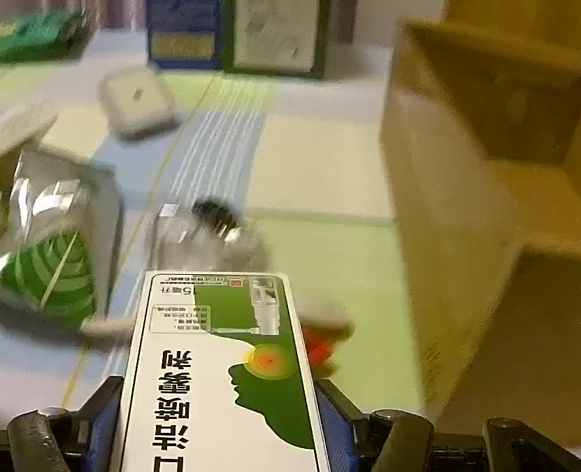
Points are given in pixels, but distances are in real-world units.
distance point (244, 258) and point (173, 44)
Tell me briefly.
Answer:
That's roughly 39.3 centimeters.
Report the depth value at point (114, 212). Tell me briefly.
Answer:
It's 35.9 centimeters away.
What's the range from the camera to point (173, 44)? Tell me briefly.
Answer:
Around 59.6 centimeters.
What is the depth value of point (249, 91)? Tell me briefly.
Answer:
Depth: 58.4 centimeters.
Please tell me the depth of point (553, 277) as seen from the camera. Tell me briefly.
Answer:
That's 17.9 centimeters.
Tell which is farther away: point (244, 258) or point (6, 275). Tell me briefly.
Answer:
Point (244, 258) lies farther out.
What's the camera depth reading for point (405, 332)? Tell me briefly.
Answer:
Around 31.6 centimeters.
